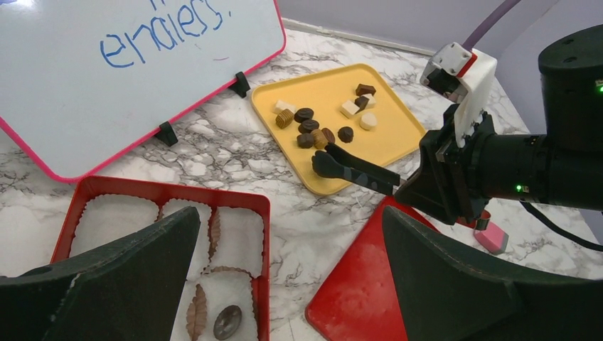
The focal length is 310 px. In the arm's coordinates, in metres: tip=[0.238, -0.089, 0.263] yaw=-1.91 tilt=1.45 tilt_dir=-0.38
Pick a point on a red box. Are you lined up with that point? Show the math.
Red box: at (94, 186)
Going straight down, the gripper lands at: (224, 302)
Offset right in the picture ≈ -0.156 m
Offset up in the picture ≈ 0.103 m
Picture right, in the arm's axes = (cos(yaw), sin(yaw)) = (cos(-1.91), sin(-1.91)) = (-0.333, -0.943)
Picture up, in the arm's axes = (-sin(yaw), cos(yaw)) = (0.943, -0.333)
Move = offset right · picture right + offset up · picture up = -0.156 · (-0.333, -0.943) + 0.103 · (0.943, -0.333) = (0.149, 0.113) m
New position = tip + move = (0.238, -0.089) + (0.149, 0.113) = (0.387, 0.024) m
Distance to move = √(0.149² + 0.113²) = 0.187 m
Lined up (within 0.02 m)? 0.187 ≥ 0.02, so no
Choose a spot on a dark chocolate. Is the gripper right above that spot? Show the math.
Dark chocolate: at (304, 114)
Going straight down, the gripper lands at: (224, 302)
Offset right in the picture ≈ 0.091 m
Offset up in the picture ≈ 0.297 m
Picture right, in the arm's axes = (cos(yaw), sin(yaw)) = (cos(-1.91), sin(-1.91)) = (-0.333, -0.943)
Picture up, in the arm's axes = (-sin(yaw), cos(yaw)) = (0.943, -0.333)
Move = offset right · picture right + offset up · picture up = 0.091 · (-0.333, -0.943) + 0.297 · (0.943, -0.333) = (0.250, -0.185) m
New position = tip + move = (0.238, -0.089) + (0.250, -0.185) = (0.488, -0.274) m
Distance to move = √(0.250² + (-0.185)²) = 0.311 m
Lined up (within 0.02 m)? 0.311 ≥ 0.02, so no
